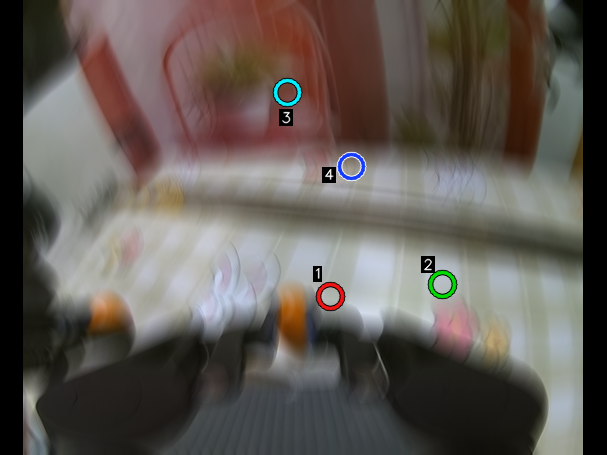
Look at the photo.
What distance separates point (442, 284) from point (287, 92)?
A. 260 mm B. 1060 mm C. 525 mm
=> C
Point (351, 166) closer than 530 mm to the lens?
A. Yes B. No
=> A
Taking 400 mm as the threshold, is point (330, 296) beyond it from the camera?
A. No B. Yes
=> A
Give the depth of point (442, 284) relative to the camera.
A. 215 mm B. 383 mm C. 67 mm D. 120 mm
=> A
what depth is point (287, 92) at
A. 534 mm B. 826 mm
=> A
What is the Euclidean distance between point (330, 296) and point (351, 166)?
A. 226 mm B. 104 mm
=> A
